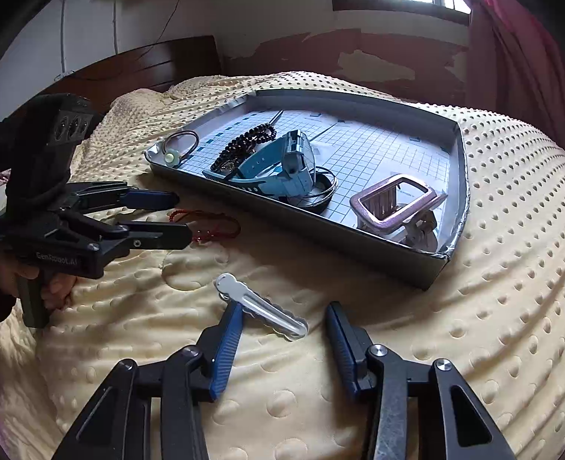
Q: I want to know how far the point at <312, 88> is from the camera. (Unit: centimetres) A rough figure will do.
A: 49 cm.
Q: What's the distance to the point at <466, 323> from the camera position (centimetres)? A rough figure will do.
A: 8 cm.
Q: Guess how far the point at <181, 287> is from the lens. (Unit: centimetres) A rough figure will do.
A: 13 cm.
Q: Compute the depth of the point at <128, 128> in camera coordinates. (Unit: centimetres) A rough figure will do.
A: 54 cm.
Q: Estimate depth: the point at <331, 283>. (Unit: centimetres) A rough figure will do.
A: 12 cm.
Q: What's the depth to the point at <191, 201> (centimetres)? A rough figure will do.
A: 19 cm.
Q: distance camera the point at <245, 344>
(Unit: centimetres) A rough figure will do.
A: 10 cm.
